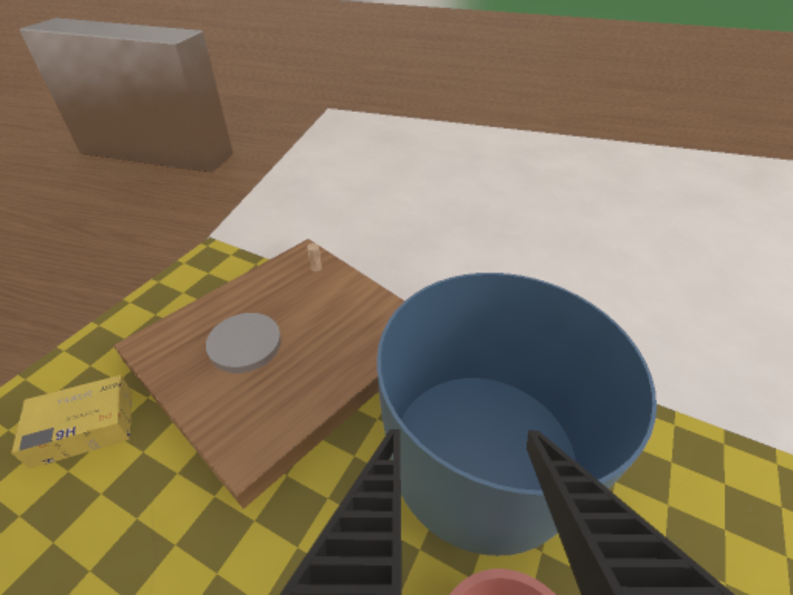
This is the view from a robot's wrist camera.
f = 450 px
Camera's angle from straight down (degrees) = 46
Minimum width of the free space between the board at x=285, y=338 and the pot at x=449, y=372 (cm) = 2.0
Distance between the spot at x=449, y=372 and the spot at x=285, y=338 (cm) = 10.9
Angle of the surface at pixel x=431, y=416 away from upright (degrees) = 90
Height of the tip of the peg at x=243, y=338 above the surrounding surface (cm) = 0.6
